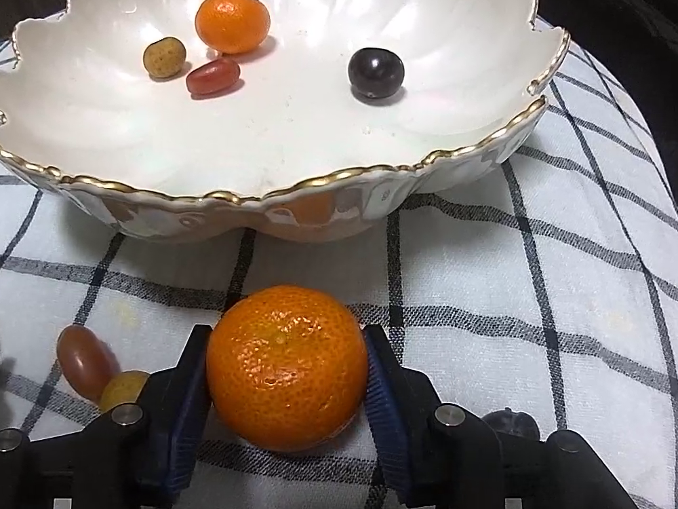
Ignore everything else; how wide is the mandarin at <286, 357> (centimetres)? Round it.
4 centimeters
I'm trying to tell which is farther from the camera, the dark purple round fruit at <376, 72> or the mandarin at <286, 357>.
The dark purple round fruit
Along the viewing direction, how far away is the small brownish-yellow round fruit at <124, 388> (centimetres)? Round it.
11 centimeters
